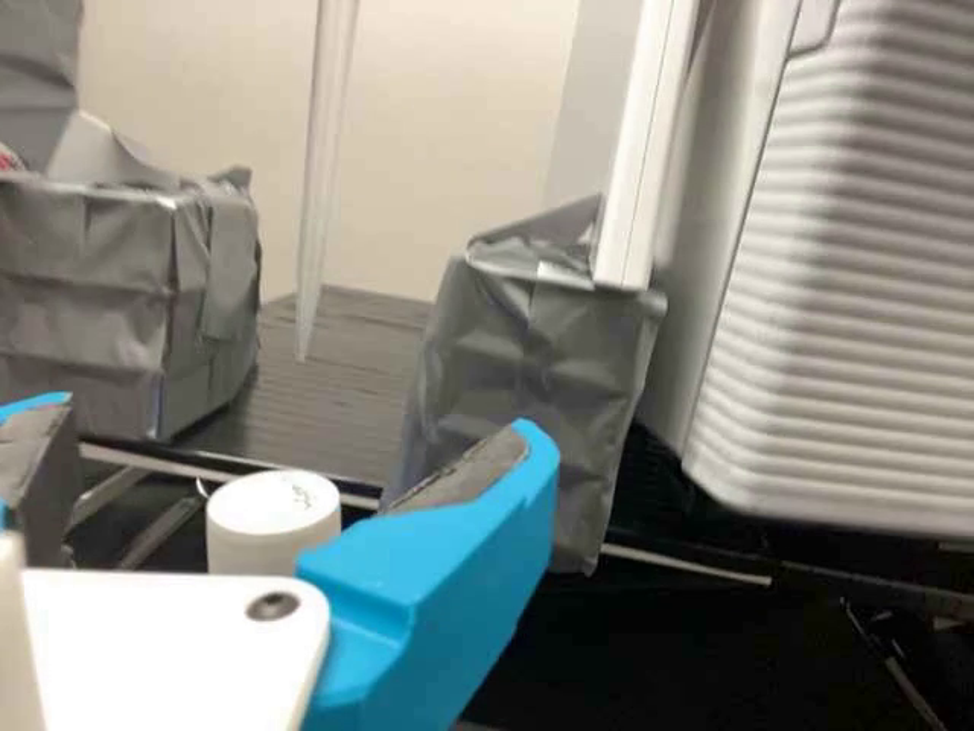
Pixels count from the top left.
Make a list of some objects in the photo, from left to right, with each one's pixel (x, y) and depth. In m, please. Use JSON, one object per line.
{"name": "gray duct tape box", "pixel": [38, 38], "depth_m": 0.288}
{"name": "gray duct tape box", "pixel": [140, 305], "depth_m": 0.294}
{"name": "white plastic strip", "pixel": [337, 20], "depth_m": 0.246}
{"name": "gray duct tape box", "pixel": [519, 326], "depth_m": 0.255}
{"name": "white plastic strip", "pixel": [664, 47], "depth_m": 0.241}
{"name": "white ribbed plastic case", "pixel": [836, 386], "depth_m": 0.234}

